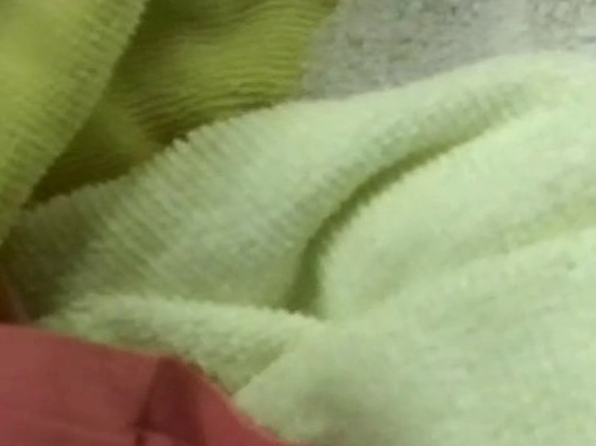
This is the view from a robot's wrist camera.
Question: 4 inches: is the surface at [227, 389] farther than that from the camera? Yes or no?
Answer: yes

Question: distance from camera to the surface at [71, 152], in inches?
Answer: 7.0 inches.

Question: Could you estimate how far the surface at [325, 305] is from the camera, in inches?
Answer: About 6.5 inches.

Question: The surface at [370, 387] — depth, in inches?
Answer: The surface at [370, 387] sits about 5.7 inches away.

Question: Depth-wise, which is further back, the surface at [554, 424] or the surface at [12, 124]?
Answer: The surface at [12, 124] is farther.

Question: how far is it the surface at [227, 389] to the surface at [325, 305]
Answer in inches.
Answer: It comes to 0.8 inches.

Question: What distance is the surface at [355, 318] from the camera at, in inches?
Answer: Somewhere near 6.1 inches.

